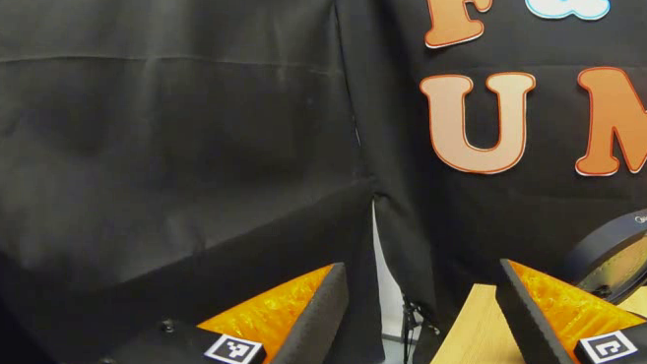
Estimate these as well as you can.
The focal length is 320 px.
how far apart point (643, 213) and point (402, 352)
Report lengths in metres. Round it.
1.32 m.

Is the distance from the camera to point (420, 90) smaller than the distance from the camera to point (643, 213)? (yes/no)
No.

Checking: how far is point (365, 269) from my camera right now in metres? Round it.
0.98 m.

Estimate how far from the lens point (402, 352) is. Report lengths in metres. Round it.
1.24 m.

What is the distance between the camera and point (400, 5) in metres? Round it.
0.74 m.

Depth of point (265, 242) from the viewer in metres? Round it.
0.63 m.

